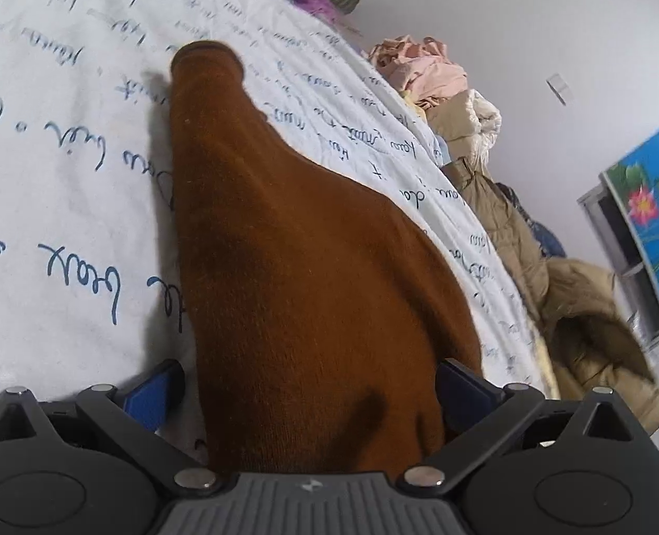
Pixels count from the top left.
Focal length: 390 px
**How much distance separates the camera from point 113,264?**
13.7cm.

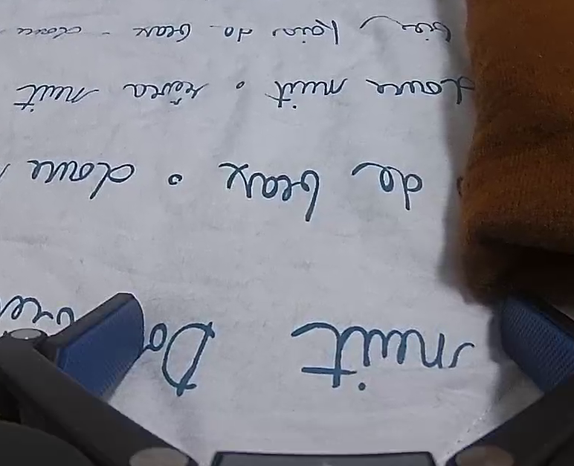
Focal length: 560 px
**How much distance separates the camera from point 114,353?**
12.7cm.

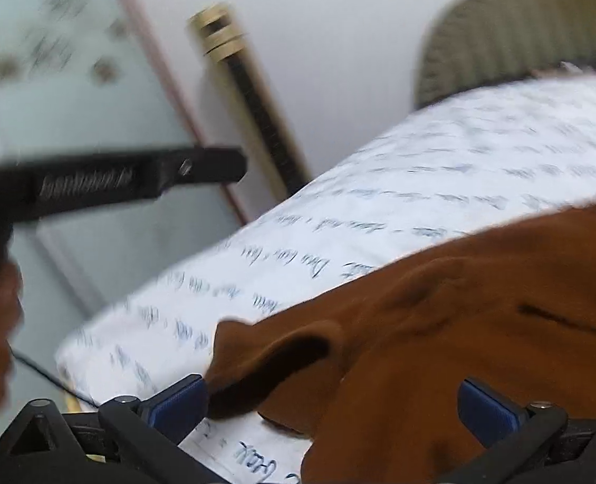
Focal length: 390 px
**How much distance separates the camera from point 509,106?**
57.8cm.

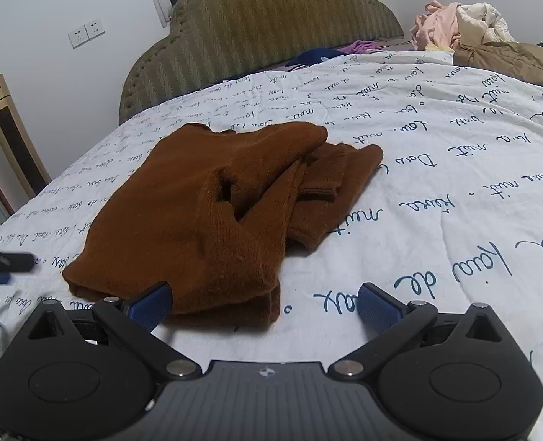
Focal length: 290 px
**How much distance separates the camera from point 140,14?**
100.0cm.

